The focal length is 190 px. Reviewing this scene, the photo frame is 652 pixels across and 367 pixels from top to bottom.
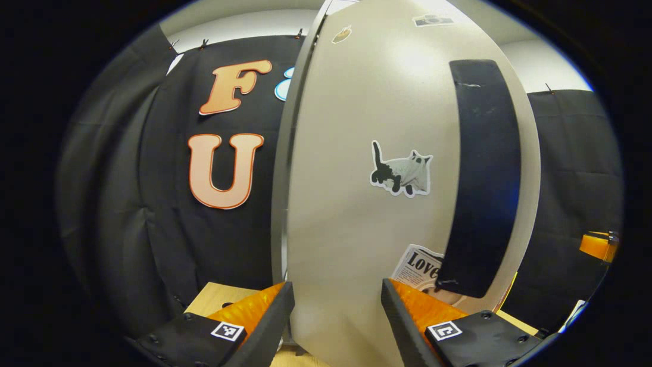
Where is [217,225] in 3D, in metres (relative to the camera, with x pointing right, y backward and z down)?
(-0.422, -0.630, 0.172)

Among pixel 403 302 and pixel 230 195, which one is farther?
pixel 230 195

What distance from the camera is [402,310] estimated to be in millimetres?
85

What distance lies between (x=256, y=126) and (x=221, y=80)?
1.050ft

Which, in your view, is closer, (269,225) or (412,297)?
(412,297)

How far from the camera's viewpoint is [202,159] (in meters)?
0.60

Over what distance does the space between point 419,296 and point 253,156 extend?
64.9cm

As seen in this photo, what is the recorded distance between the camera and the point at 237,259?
64.7 cm

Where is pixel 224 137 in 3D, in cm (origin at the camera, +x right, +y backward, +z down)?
(-37.1, -60.7, -19.4)

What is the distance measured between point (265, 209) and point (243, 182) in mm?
133

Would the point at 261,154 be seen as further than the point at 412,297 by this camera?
Yes

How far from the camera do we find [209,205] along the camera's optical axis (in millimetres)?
617

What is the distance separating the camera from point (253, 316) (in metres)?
0.08

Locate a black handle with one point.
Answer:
(484, 171)

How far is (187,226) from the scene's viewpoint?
0.61 meters

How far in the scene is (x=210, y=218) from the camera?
2.051 feet

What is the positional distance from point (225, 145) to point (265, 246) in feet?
1.49

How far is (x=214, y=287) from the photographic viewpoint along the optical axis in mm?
591
